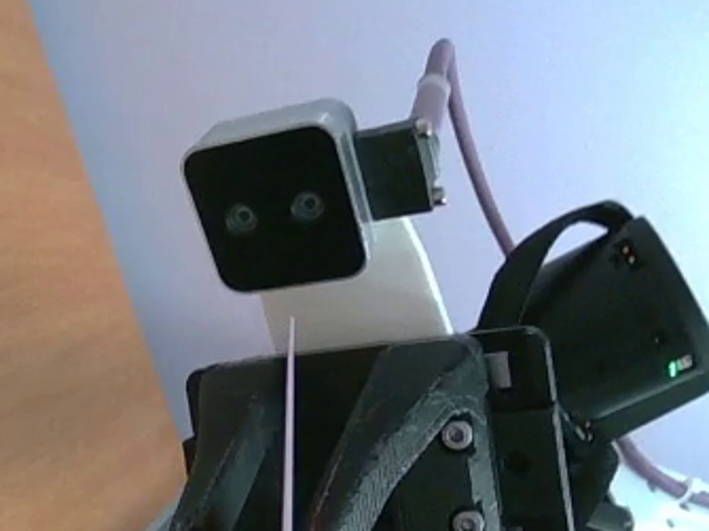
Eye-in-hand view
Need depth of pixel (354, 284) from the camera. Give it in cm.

21.6

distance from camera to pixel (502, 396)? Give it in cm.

21.8

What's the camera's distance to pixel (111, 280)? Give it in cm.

70.5

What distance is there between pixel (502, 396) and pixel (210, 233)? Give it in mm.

87

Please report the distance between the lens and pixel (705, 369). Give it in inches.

10.5

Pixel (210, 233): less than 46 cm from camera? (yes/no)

Yes

